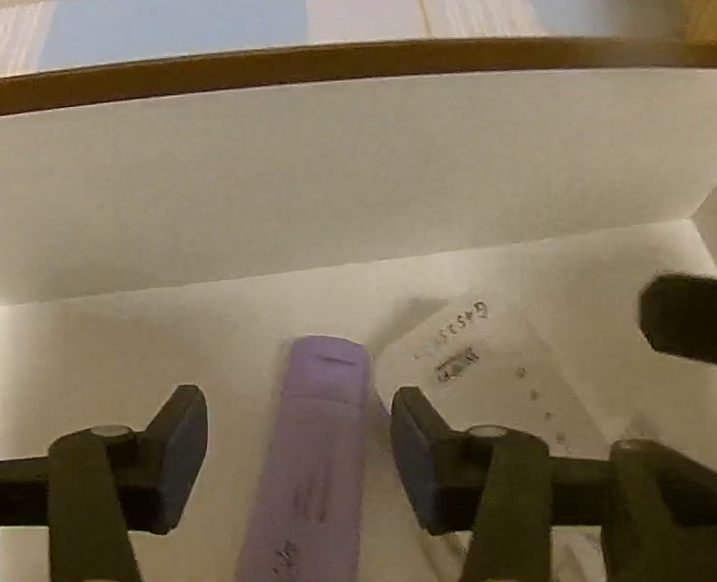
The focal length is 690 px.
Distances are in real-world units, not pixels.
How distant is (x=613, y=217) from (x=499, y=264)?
0.061m

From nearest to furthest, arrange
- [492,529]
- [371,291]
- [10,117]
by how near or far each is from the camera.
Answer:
[492,529] → [10,117] → [371,291]

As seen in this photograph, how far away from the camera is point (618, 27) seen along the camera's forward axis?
1.356 feet

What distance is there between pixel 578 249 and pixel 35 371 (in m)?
0.237

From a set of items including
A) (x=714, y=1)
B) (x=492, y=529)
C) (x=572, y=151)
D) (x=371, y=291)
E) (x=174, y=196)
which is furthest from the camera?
(x=714, y=1)

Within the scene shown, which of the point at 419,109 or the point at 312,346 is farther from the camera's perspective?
the point at 312,346

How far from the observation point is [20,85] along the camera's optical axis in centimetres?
16.6

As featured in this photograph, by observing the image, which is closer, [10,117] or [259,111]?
[10,117]

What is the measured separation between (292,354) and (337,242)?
0.051 m

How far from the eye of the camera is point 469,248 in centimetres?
29.3

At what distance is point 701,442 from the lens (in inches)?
10.45

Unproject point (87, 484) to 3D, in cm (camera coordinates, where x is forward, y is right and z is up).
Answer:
(8.3, -3.5, -2.6)

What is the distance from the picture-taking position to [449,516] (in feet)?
0.329

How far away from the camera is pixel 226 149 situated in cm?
20.3

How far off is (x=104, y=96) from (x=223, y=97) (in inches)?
1.32

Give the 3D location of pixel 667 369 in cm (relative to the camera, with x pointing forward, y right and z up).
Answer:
(28.2, 13.7, -3.6)

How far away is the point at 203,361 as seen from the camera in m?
0.255

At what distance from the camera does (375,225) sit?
0.259 meters

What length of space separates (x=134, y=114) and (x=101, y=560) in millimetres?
143

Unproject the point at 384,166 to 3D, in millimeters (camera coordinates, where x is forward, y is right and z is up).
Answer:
(229, 9, 42)

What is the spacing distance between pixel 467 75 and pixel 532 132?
0.043m

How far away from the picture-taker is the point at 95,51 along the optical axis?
1.098ft

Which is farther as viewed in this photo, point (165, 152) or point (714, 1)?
point (714, 1)
